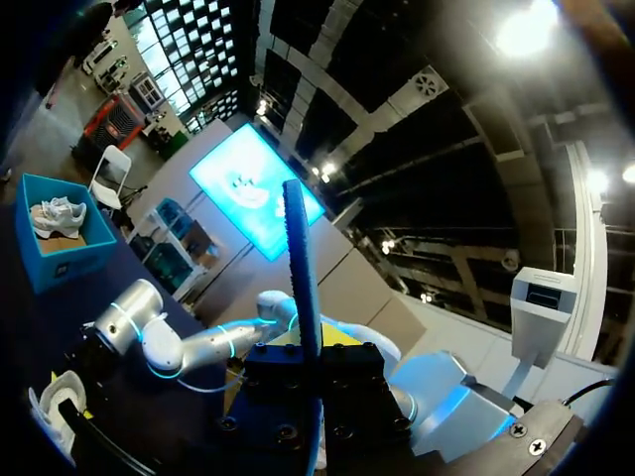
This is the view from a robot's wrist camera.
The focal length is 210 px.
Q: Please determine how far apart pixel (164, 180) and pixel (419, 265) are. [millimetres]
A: Roughly 7251 millimetres.
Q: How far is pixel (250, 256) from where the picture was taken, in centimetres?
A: Maybe 202.8 centimetres.
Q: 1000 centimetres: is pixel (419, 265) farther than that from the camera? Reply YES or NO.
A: NO
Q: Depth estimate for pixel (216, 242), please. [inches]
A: Depth: 77.4 inches.
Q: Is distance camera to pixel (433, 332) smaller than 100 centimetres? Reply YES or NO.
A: NO
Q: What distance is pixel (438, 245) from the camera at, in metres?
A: Its depth is about 5.525 metres.
